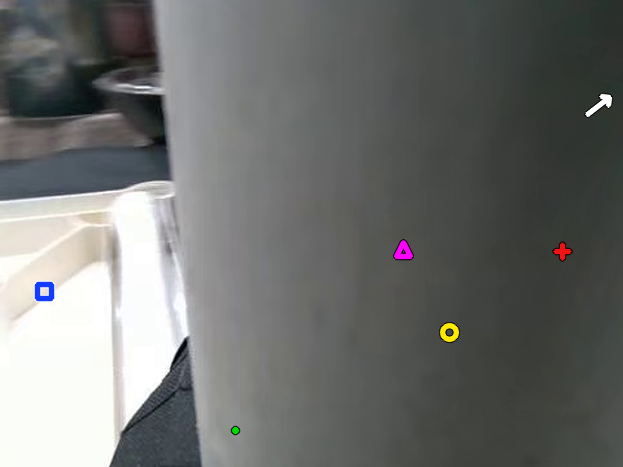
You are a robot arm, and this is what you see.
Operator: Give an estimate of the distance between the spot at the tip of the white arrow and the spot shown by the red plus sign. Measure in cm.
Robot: 1.3cm
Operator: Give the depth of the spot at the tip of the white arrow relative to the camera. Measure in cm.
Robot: 4.3cm
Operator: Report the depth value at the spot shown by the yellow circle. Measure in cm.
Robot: 4.9cm
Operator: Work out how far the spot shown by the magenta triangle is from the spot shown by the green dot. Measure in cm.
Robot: 2.9cm
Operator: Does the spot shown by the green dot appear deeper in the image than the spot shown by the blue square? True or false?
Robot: False
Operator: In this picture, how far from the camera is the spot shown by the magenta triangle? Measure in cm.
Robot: 4.7cm
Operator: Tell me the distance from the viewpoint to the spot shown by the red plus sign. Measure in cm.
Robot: 4.6cm
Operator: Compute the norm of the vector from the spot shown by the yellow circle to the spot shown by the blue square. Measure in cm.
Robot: 39.7cm
